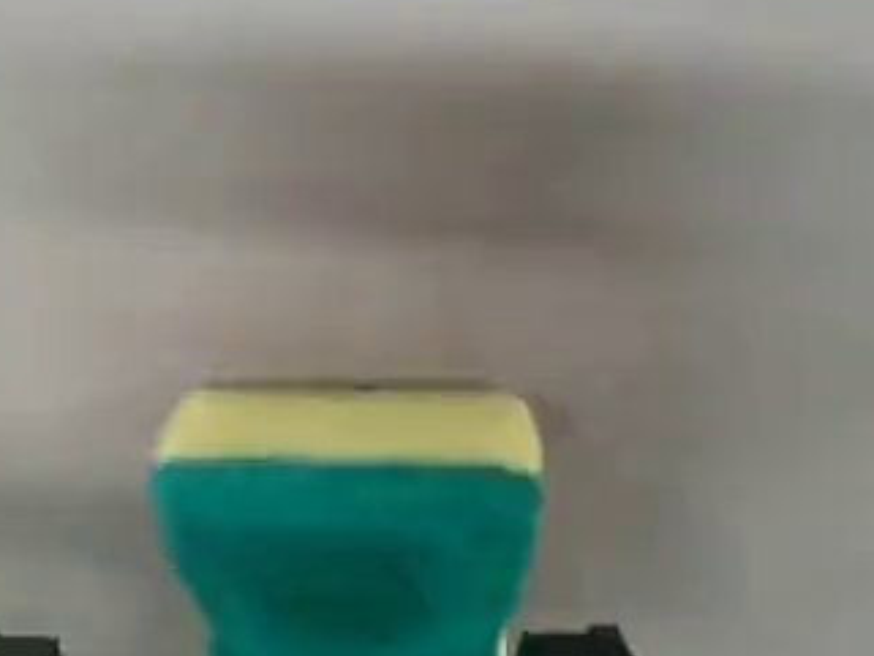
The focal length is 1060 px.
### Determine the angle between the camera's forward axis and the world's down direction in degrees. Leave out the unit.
19

